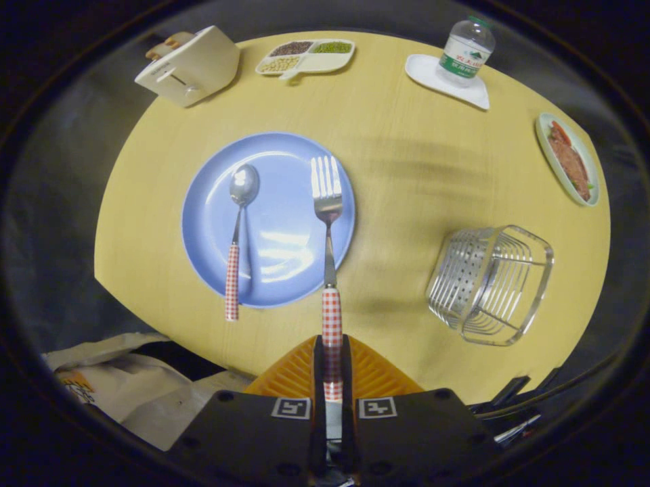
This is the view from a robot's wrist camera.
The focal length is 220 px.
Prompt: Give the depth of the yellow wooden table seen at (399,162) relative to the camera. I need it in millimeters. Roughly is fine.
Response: 231 millimetres

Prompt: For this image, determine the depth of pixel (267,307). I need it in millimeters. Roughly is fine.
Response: 218 millimetres

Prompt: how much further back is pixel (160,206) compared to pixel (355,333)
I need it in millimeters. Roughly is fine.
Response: 39 millimetres

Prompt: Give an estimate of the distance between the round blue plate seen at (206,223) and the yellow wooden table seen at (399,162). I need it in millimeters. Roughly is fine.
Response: 247 millimetres

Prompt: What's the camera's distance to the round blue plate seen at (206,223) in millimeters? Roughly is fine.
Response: 251 millimetres

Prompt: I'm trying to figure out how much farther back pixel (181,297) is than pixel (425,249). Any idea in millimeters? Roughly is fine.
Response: 49 millimetres

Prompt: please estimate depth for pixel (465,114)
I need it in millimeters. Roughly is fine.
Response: 212 millimetres

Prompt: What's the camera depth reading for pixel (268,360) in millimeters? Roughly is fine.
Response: 260 millimetres

